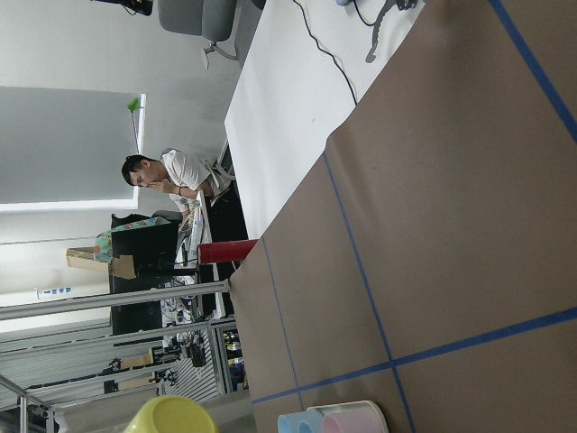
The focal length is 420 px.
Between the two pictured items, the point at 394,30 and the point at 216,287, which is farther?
the point at 216,287

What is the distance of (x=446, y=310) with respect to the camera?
541mm

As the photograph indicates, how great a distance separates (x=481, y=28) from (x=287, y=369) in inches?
33.53

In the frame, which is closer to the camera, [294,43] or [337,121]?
[337,121]

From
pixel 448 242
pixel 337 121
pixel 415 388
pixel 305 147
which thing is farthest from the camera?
pixel 305 147

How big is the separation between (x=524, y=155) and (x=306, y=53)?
2.474ft

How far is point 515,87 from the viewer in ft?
1.422

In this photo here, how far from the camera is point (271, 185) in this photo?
1.324 metres

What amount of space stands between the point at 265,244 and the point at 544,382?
2.535 feet

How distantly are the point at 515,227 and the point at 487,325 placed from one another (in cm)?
12.2

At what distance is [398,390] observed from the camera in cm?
64.0

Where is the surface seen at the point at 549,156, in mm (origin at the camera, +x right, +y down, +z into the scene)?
(253, -57, 405)

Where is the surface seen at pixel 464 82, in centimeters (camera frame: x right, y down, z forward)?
(20.7, -15.6, 49.1)

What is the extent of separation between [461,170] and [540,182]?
0.333 feet

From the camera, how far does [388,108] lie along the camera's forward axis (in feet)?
2.035

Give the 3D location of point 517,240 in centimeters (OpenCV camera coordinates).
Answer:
(24.2, 2.7, 44.2)

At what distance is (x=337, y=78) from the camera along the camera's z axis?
3.070ft

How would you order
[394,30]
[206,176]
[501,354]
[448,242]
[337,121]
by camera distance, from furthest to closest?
[206,176], [337,121], [394,30], [448,242], [501,354]

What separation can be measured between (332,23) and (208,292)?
0.904 m

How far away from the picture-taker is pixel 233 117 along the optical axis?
162.5 cm

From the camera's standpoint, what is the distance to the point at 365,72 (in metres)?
0.840

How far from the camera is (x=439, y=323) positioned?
21.80 inches

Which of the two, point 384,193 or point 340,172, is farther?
point 340,172
